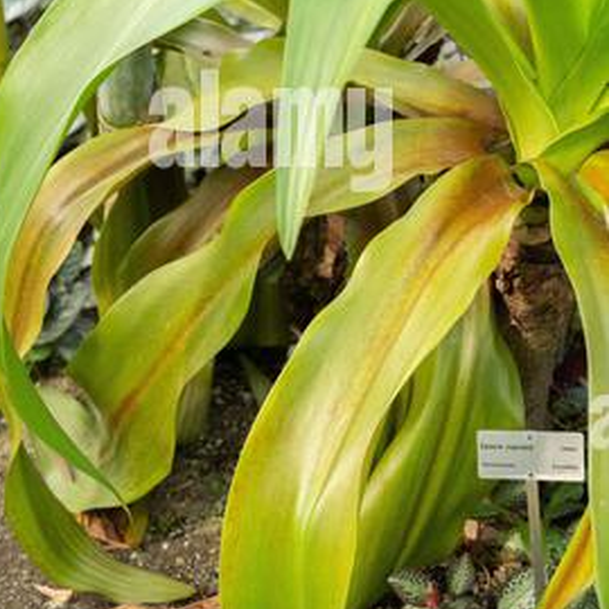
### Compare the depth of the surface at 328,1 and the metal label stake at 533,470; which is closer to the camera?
the surface at 328,1

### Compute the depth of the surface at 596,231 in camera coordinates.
~7.2 ft

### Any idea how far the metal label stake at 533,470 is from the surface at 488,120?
~1.3 ft

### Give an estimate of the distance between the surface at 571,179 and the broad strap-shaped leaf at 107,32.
~1.7 ft

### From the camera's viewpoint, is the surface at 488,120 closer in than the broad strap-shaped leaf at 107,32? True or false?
false

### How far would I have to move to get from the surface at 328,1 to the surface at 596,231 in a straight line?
~1.6 ft

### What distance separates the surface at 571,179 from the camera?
~7.4 ft

